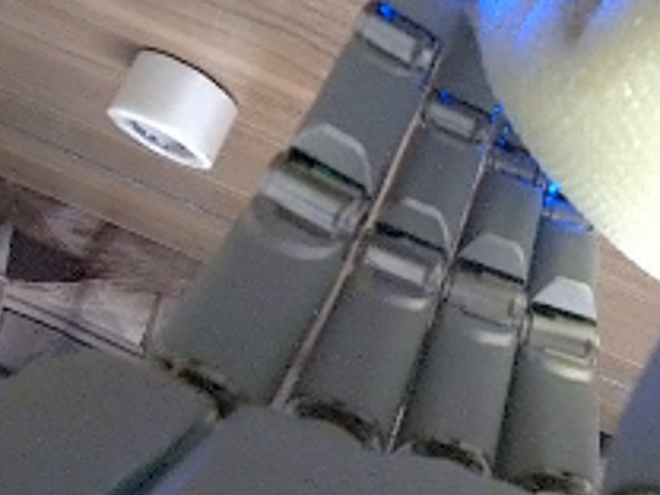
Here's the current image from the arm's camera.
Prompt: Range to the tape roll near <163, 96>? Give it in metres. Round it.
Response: I'd estimate 0.29 m.

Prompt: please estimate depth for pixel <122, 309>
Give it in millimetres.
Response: Roughly 778 mm from the viewpoint.

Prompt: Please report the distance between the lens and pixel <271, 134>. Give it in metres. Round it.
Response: Depth: 0.32 m.

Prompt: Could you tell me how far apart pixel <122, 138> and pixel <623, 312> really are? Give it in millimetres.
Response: Looks like 295 mm.

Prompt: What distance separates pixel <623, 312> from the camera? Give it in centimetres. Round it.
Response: 32 cm, roughly.

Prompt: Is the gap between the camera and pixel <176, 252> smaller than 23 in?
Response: Nope.

